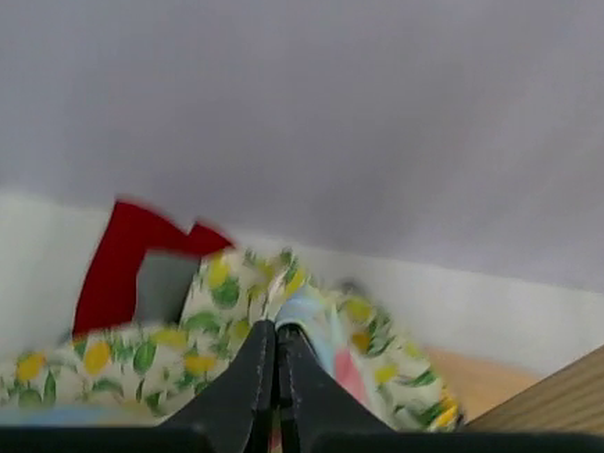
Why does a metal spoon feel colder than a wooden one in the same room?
Metal conducts heat away from your hand faster than wood does.
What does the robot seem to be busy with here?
It seems to be handling or gathering up some fabric.
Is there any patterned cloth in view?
Yes, there is.
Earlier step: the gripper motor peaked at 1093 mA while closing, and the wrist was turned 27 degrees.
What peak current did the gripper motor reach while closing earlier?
The gripper motor peaked at 1093 mA.
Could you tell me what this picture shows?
A dark gripper reaches toward a pile of fabric, including a cream cloth with a yellow and green print and something red, in front of a pale wall.
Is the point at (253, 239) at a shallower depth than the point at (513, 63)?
no
